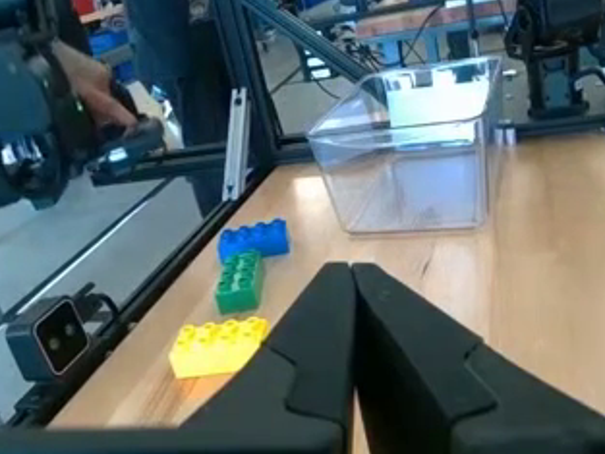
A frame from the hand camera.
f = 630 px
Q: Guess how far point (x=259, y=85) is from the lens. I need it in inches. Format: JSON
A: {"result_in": 30.8}
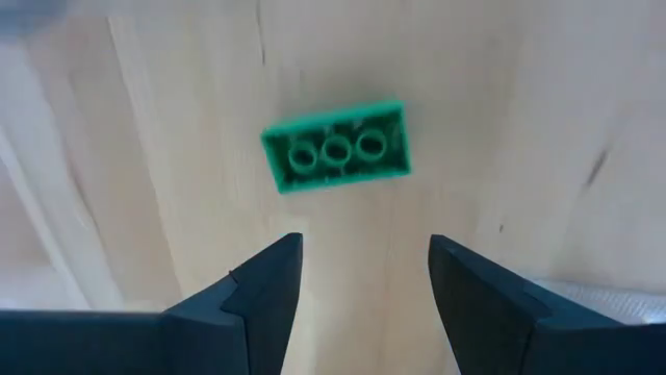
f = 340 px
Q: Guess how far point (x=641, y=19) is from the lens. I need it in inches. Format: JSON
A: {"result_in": 5.8}
